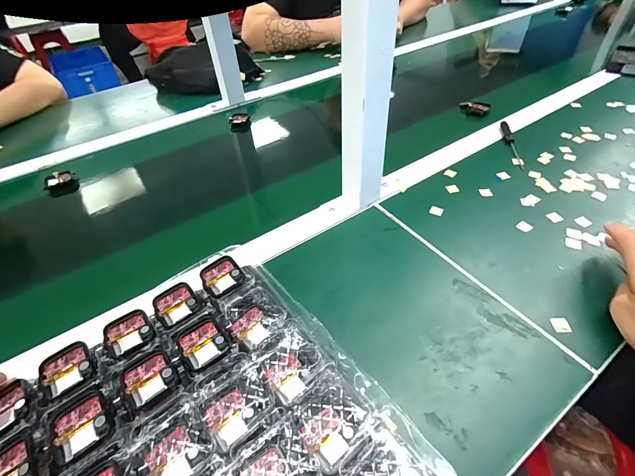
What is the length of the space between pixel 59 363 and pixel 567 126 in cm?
79.5

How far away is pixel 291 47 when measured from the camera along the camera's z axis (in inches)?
38.02

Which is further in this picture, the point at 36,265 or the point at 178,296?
the point at 36,265

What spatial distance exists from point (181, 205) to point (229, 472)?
0.69 meters

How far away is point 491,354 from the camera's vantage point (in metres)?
0.32

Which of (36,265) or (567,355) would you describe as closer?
(567,355)

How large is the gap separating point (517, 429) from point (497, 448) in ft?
0.08

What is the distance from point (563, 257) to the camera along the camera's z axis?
1.285ft

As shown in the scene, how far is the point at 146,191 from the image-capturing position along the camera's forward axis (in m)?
0.74

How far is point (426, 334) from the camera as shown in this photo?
337 millimetres

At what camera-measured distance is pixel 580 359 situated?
0.31 m

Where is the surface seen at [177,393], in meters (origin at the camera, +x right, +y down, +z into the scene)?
(-0.109, 0.120, 0.258)

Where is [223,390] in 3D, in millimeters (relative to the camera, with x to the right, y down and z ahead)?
(-74, 121, 265)

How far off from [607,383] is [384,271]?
37.2cm

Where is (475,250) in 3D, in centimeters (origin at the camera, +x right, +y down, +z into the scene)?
(19.3, 1.6, 40.6)

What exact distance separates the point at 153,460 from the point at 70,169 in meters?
0.55

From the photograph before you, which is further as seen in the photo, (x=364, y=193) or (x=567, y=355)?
(x=364, y=193)

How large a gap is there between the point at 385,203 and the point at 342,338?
215 mm

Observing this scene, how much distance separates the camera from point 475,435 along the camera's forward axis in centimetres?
27.1

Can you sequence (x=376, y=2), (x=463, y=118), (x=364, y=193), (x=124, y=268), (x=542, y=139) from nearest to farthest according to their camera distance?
(x=376, y=2) < (x=364, y=193) < (x=542, y=139) < (x=463, y=118) < (x=124, y=268)

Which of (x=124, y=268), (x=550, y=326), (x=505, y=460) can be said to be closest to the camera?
(x=505, y=460)

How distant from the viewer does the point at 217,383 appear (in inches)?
10.53

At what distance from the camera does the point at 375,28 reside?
1.032 ft
